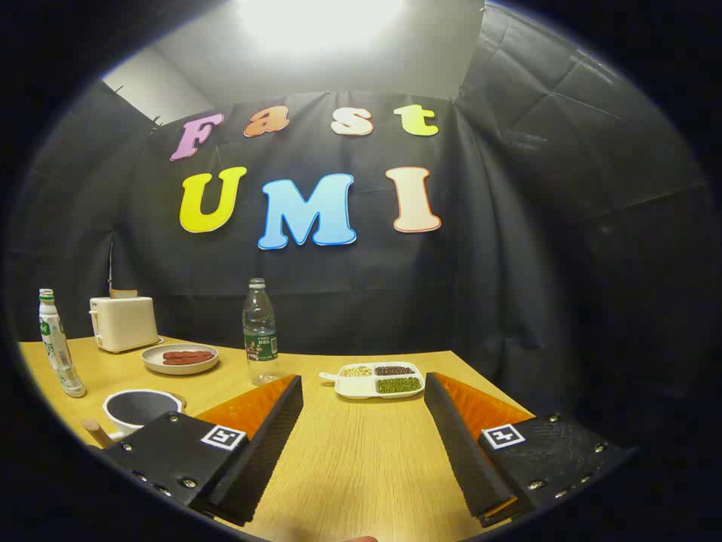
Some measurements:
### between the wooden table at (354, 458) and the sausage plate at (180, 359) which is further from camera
the sausage plate

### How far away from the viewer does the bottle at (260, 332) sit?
around 16.5 inches

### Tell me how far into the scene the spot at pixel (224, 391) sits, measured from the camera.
around 12.5 inches

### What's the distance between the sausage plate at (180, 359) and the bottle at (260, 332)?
around 9.4 inches

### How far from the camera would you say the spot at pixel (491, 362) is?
around 30.3 inches

